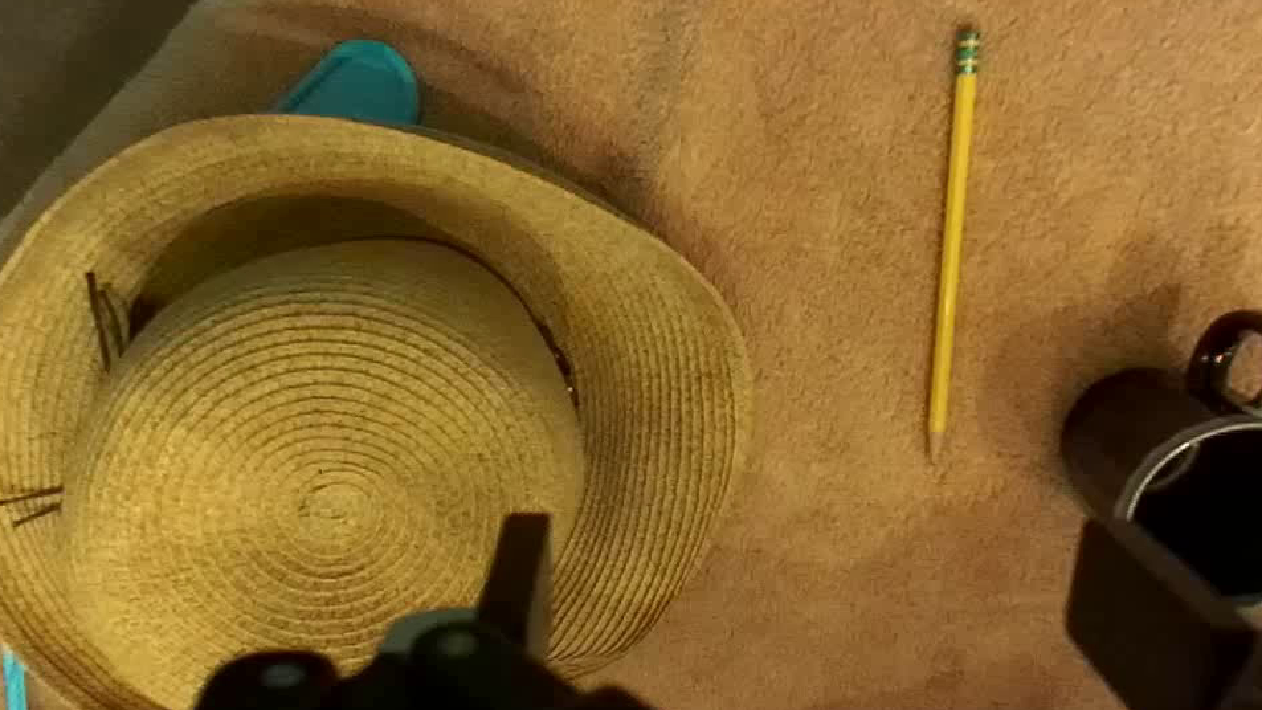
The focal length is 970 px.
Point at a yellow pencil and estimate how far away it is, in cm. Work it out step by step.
Position in the image: (967, 36)
Endpoints: (933, 460), (969, 30)
Span in pixels = √((969 - 933)² + (460 - 30)²) = 432 px
Real span ≈ 17.1 cm
Depth = focal length × real span / span in pixels = 970 × 17.1 / 432 = 38.4 cm
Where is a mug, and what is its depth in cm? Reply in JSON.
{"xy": [1179, 431], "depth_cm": 32.9}
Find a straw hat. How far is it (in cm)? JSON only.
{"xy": [326, 345], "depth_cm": 30.0}
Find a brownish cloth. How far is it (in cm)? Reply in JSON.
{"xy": [1220, 162], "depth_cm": 36.9}
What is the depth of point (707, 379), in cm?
39.3
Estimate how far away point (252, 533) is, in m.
0.312
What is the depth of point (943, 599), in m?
0.445
